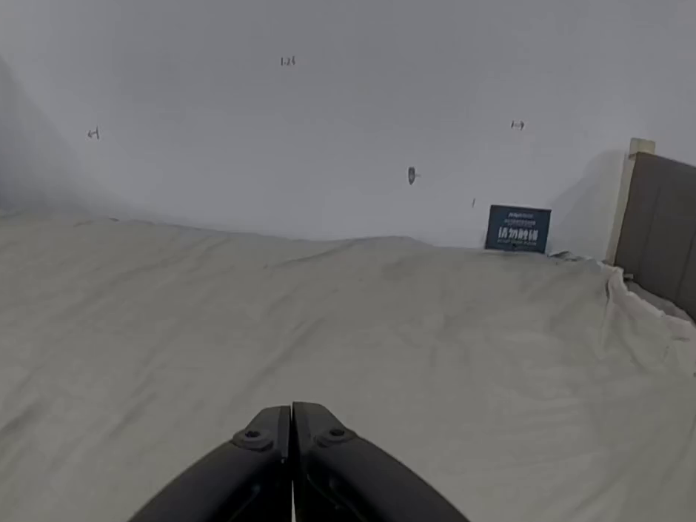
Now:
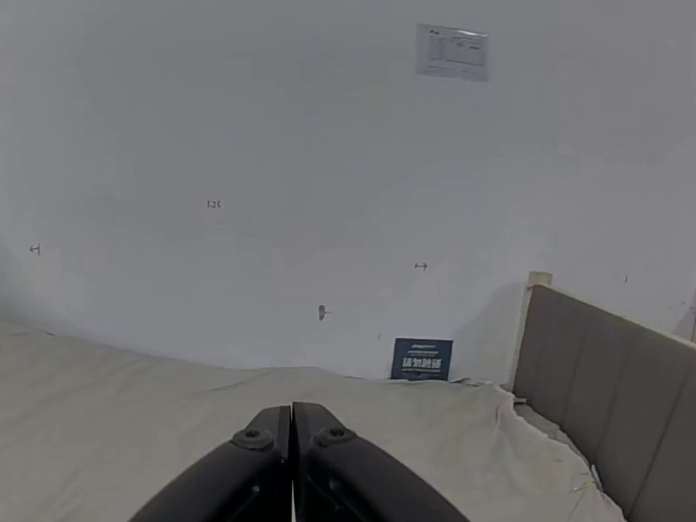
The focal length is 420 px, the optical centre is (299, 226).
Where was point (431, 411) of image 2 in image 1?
[535, 282]
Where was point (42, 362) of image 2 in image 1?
[108, 246]
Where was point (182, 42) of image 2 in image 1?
out of view
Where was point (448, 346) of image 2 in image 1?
[546, 215]
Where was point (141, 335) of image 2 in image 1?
[214, 212]
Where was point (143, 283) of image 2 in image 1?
[213, 155]
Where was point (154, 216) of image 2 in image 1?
[221, 81]
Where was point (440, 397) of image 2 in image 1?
[541, 270]
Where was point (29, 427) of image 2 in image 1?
[94, 311]
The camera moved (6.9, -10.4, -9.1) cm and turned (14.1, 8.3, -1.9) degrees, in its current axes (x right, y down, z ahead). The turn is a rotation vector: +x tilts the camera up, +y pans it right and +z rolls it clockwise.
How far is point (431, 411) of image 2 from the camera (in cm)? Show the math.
Match in image 1: (535, 282)
Lens distortion: too large to triangulate
Depth ≈ 91.1 cm
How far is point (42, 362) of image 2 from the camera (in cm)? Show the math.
Match in image 1: (108, 246)
Lens distortion: too large to triangulate
Depth ≈ 95.8 cm
